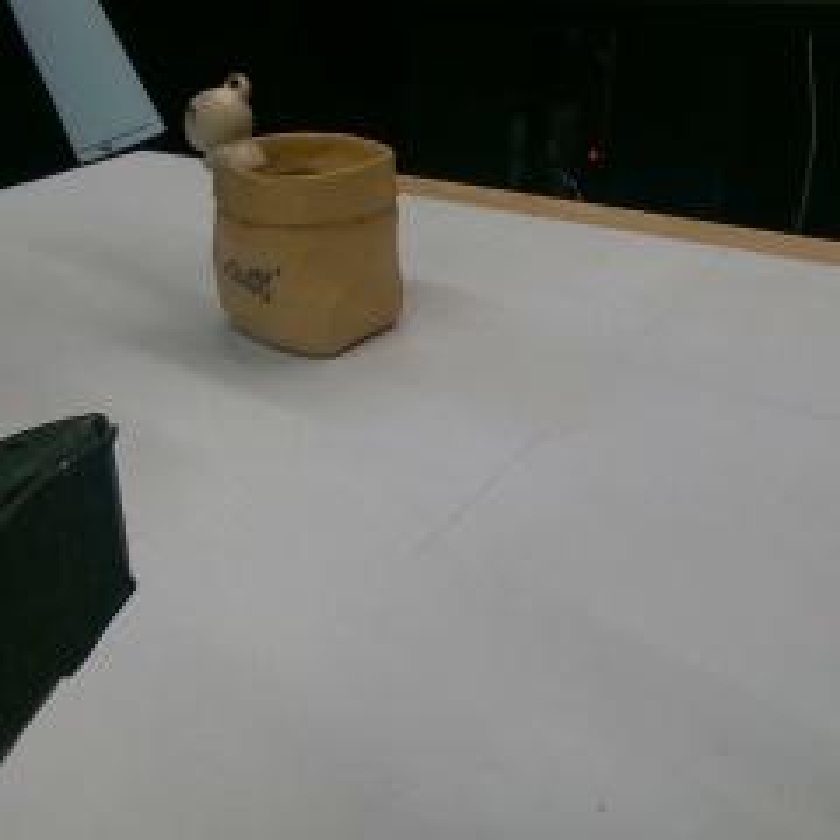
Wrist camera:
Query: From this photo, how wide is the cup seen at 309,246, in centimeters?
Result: Approx. 7.6 centimeters.
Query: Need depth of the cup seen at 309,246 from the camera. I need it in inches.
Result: Approx. 11.6 inches.
